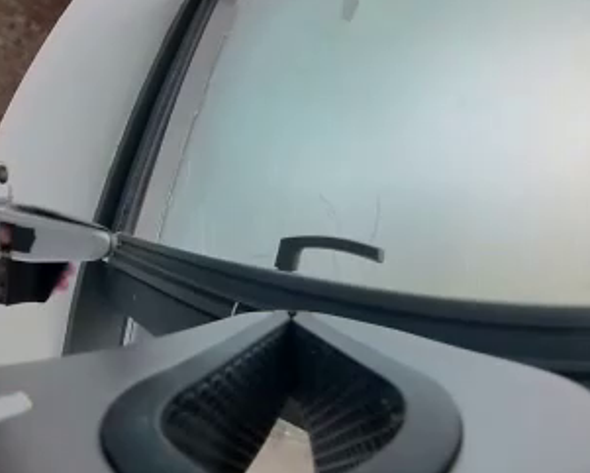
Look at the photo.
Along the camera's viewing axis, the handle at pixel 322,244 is 340 millimeters out.
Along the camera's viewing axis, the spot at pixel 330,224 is 346 millimeters out.
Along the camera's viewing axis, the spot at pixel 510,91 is 241 millimeters out.
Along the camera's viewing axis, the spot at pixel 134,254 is 476 millimeters out.
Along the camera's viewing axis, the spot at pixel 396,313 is 226 millimeters out.
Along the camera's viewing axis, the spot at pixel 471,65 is 269 millimeters out.
